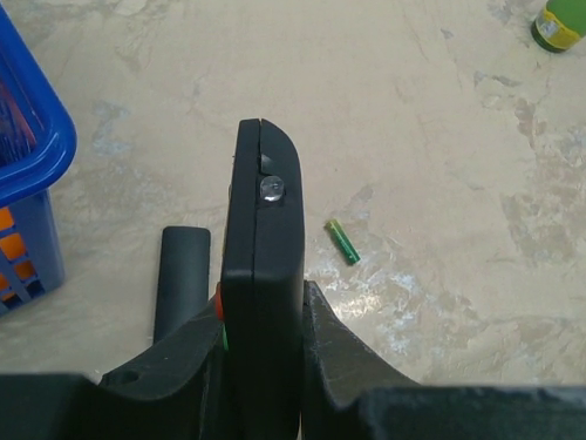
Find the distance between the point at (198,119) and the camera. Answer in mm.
Roughly 423 millimetres

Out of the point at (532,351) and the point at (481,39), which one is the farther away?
The point at (481,39)

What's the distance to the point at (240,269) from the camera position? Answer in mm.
Roughly 73 millimetres

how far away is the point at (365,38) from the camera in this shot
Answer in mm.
Roughly 524 millimetres

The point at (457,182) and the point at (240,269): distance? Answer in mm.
Roughly 438 millimetres

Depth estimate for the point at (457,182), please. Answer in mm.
Roughly 471 millimetres

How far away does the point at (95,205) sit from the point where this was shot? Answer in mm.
Roughly 366 millimetres

